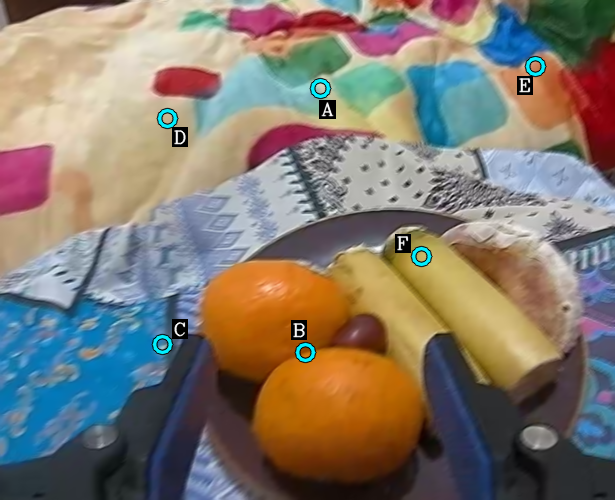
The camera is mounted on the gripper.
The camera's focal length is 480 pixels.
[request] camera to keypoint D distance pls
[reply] Roughly 0.488 meters.
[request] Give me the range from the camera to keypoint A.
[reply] Roughly 0.540 meters.
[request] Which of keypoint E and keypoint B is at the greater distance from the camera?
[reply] Keypoint E.
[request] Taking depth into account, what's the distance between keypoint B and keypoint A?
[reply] Roughly 0.419 meters.
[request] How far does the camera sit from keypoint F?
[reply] Roughly 0.245 meters.
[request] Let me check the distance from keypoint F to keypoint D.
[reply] Roughly 0.353 meters.
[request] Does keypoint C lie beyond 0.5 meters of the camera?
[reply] No.
